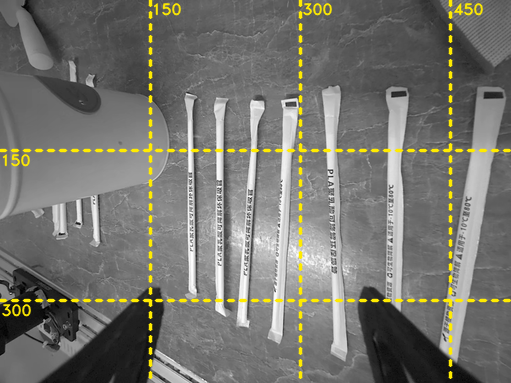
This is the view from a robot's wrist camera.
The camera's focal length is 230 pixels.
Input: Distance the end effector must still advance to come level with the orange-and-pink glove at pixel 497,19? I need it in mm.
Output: 110 mm
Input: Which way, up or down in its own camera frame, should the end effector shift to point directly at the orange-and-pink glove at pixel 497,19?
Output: up
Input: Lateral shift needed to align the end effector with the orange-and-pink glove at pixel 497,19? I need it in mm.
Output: 151 mm right
